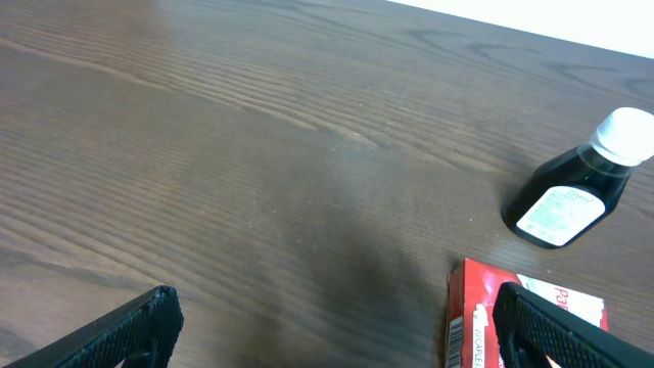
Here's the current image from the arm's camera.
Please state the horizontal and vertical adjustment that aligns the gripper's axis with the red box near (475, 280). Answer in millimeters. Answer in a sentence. Aligning the claw with the red box near (475, 280) in the gripper's own frame takes 92 millimeters to the right and 72 millimeters down.
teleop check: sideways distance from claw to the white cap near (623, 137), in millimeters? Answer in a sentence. For the fingers to line up with the white cap near (623, 137), the hand should shift 169 millimeters to the right.
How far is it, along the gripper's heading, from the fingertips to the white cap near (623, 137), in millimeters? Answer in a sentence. The fingertips would draw level with the white cap near (623, 137) after a forward move of 110 millimeters.
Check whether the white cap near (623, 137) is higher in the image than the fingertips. Yes.
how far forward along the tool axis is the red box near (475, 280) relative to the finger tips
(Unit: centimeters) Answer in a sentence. In the gripper's forward direction, the gap from the tips to the red box near (475, 280) measures 8.7 centimeters.
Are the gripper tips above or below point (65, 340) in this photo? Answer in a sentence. In the photo, the gripper tips are above point (65, 340).
